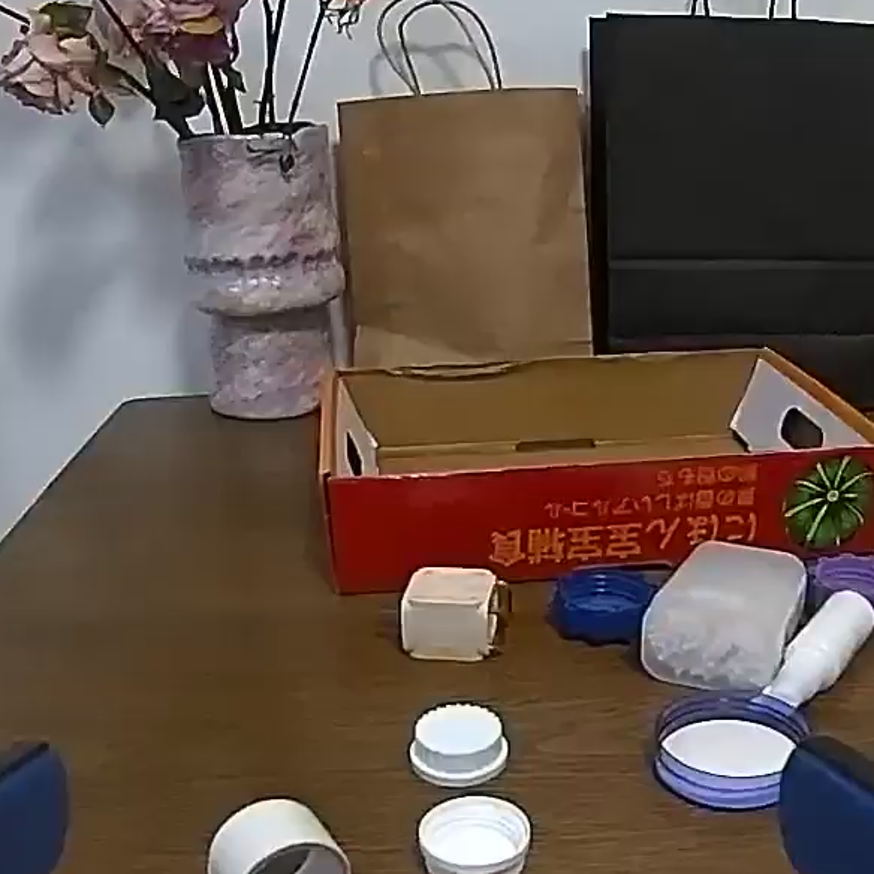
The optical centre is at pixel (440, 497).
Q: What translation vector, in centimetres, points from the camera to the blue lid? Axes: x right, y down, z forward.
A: 12.8, 11.8, 45.9
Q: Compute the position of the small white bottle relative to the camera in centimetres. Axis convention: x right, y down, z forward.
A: 18.7, 8.0, 49.7
